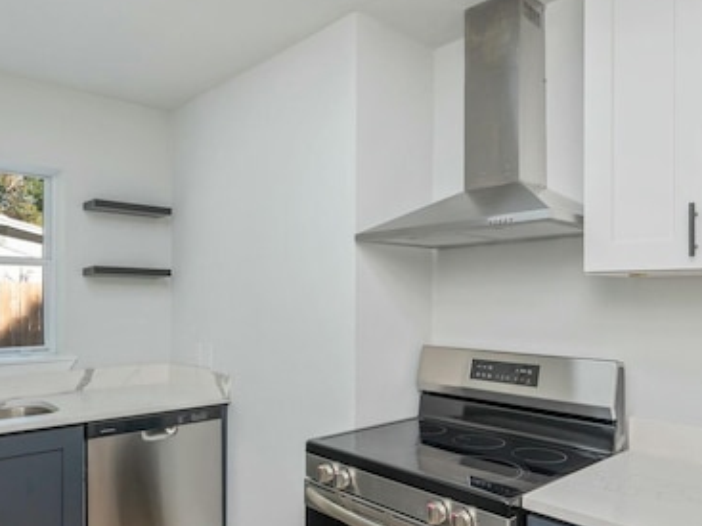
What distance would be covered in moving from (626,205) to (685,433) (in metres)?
0.73

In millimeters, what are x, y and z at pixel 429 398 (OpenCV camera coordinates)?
(317, 556, 2366)

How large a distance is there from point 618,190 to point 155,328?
257 cm

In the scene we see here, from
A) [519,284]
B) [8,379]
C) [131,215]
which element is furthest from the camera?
[131,215]

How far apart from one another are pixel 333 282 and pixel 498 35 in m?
1.05

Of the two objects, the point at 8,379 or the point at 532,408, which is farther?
the point at 8,379

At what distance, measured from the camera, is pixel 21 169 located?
3001 mm

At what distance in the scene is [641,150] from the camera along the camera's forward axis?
5.50ft

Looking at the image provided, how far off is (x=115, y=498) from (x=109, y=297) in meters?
1.17

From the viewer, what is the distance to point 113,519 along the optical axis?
2.43 m

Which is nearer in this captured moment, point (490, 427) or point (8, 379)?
point (490, 427)

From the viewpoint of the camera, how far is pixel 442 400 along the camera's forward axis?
232 cm

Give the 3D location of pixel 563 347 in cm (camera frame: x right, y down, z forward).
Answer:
(76, 31, 211)

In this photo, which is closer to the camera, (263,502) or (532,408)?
(532,408)

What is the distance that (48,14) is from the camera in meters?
2.34

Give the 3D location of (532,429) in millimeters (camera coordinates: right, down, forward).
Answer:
(632, 584, 2030)

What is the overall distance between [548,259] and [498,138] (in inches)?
18.8

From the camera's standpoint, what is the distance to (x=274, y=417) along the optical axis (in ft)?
8.41

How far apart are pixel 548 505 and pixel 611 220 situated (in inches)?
32.1

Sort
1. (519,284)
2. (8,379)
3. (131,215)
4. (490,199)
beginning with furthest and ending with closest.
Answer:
(131,215)
(8,379)
(519,284)
(490,199)

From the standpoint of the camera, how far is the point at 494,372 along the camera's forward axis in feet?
7.18

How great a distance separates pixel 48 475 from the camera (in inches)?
89.0

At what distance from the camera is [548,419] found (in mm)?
2001
